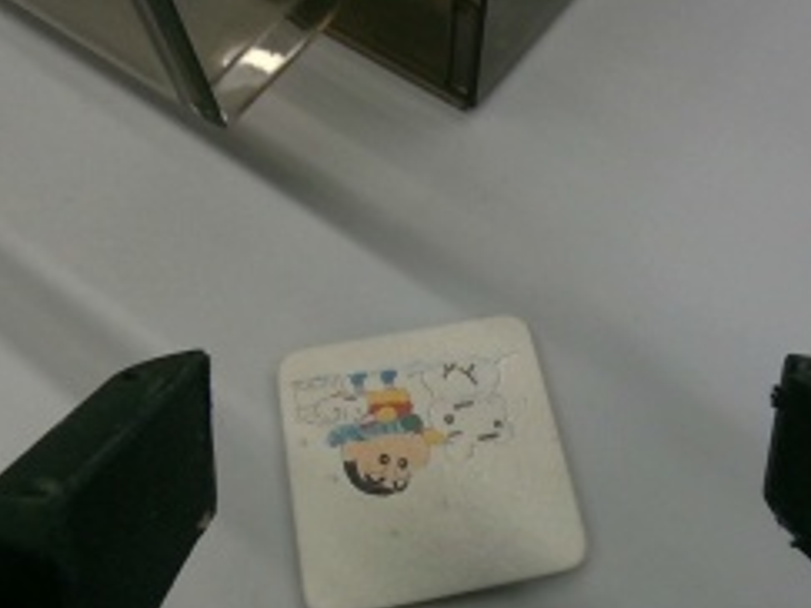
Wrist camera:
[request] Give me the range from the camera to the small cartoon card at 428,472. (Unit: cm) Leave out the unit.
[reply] 15.4
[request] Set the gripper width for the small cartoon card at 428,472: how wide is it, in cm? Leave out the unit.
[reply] 5.8
